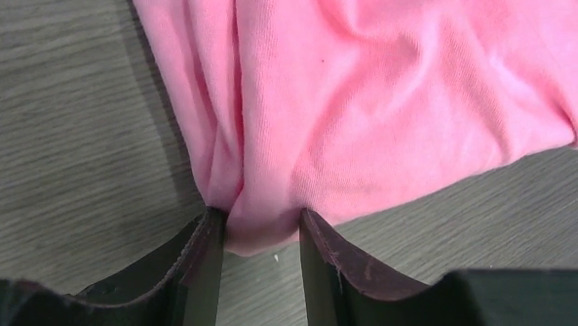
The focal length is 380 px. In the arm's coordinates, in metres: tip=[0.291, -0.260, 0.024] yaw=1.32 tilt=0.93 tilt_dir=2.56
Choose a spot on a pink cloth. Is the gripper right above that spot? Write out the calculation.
Pink cloth: pixel (349, 75)
Spot straight below the gripper: (260, 219)
Offset right in the picture ~ 0.028 m
Offset up in the picture ~ 0.055 m
Picture right, in the arm's axes = (cos(yaw), sin(yaw)) = (cos(1.32), sin(1.32)) = (0.248, 0.969)
Picture up, in the arm's axes = (-sin(yaw), cos(yaw)) = (-0.969, 0.248)
Move = offset right * picture right + offset up * picture up = 0.028 * (0.248, 0.969) + 0.055 * (-0.969, 0.248) = (-0.046, 0.041) m
Goal = tip + move = (0.291, -0.260) + (-0.046, 0.041) = (0.245, -0.219) m
Distance to move = sqrt((-0.046)**2 + 0.041**2) = 0.062 m
Lined up (within 0.02 m)? 0.062 >= 0.02, so no
